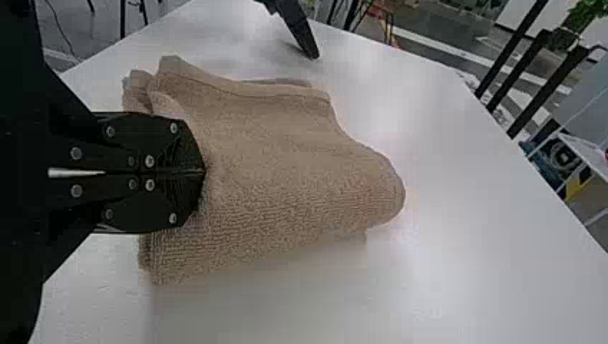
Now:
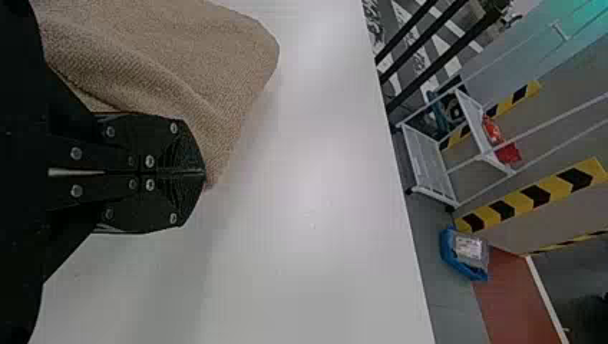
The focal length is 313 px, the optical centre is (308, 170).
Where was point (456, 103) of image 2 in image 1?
[561, 147]
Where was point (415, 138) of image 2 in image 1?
hidden
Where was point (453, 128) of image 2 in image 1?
[567, 175]
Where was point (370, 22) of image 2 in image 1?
hidden
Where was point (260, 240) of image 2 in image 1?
[504, 323]
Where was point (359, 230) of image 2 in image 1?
[590, 304]
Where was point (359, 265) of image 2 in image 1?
out of view
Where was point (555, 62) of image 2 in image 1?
out of view
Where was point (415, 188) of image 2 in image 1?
hidden
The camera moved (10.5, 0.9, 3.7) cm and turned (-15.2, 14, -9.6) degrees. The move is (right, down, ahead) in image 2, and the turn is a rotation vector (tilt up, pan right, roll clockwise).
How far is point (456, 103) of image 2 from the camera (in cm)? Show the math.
Match in image 1: (561, 147)
Lens distortion: small
Corrected for the turn = (561, 147) rotated by (15.2, -14, 9.6) degrees = (467, 103)
Parallax in x = 467 - 456 = 11 px
Pixels from centre = 467 - 308 = 159 px
Depth = (focal length * move right - pixels from centre * move ahead) / parallax = (313 * 10.5 - 159 * 3.7) / 11 = (3286.5 - 588.3) / 11 = 2698.2 / 11 = 245.3 cm
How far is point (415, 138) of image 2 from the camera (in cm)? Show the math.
Match in image 1: hidden, so can't triangulate
Depth by eye ~ 216.3 cm
